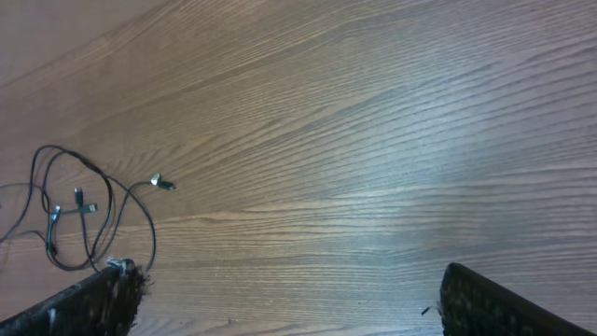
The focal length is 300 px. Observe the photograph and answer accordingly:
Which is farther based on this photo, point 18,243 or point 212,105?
point 18,243

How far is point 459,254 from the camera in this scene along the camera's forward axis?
33.4 centimetres

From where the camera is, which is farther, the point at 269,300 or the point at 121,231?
the point at 121,231

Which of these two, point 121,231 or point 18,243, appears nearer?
point 121,231

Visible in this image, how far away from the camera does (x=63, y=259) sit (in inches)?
24.28

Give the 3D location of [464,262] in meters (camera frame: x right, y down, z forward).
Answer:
(0.186, 0.106, 0.332)

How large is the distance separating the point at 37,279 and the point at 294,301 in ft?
1.999

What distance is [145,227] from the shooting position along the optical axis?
0.526 m

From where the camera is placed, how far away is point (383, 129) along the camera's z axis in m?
0.372

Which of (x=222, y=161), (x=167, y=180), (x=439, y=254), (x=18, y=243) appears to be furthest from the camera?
(x=18, y=243)

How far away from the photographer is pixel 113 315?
82 millimetres

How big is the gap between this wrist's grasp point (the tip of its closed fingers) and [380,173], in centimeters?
29.7

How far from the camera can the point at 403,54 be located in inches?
14.42

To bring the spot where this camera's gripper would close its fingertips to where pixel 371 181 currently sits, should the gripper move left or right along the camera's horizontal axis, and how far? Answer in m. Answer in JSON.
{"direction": "right", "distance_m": 0.094}

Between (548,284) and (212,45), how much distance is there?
1.743 feet

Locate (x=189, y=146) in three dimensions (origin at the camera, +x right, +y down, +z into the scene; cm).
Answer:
(-17.3, -3.3, 49.3)

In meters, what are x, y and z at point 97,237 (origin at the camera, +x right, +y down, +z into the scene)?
(-0.381, 0.136, 0.577)

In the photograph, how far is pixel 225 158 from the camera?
46.5 cm

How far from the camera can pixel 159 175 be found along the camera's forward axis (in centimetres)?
51.4

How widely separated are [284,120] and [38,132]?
61.0 cm

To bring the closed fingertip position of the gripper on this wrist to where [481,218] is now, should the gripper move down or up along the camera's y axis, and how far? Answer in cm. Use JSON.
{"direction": "down", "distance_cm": 2.2}

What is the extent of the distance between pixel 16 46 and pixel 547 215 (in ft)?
3.330

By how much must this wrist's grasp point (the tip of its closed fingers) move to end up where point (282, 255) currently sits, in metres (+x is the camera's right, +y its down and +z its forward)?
(-0.019, 0.088, 0.326)

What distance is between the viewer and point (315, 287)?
40.0 cm

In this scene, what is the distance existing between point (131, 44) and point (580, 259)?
71.5 centimetres

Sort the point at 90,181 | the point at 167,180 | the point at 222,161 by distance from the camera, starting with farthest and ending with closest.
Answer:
1. the point at 90,181
2. the point at 167,180
3. the point at 222,161

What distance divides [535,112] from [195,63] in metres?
0.467
